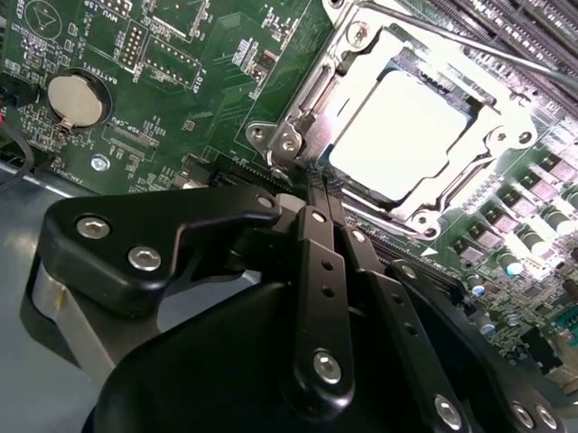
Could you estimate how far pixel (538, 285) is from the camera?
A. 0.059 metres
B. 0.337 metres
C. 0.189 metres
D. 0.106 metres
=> C
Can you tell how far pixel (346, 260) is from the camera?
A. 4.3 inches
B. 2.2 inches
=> A
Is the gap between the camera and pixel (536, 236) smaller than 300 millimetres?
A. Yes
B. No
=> A
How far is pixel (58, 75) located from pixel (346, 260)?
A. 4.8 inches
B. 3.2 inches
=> A
